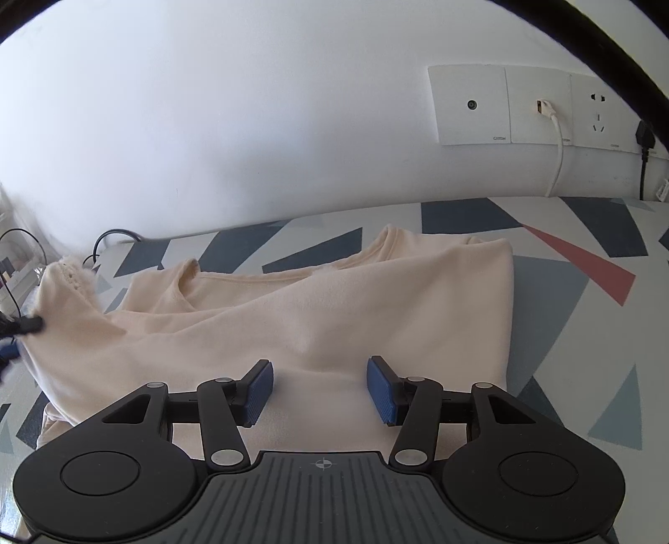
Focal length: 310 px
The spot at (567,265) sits 0.21 m from the camera.
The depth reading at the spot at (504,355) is 0.13 m.
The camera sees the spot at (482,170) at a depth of 0.30 m.
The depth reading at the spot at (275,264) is 0.31 m.
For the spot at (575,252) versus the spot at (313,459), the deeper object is the spot at (575,252).
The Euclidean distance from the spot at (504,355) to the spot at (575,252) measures 0.18 m.
